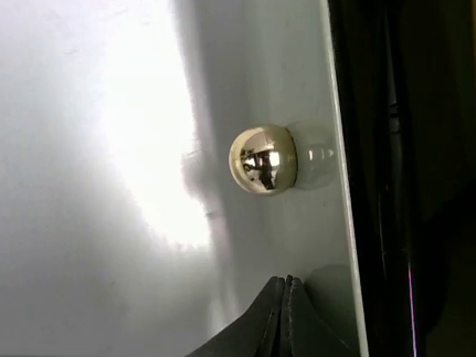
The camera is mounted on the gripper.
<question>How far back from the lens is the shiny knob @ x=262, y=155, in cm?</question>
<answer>13.2</answer>
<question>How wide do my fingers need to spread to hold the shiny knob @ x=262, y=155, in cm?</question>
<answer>2.1</answer>
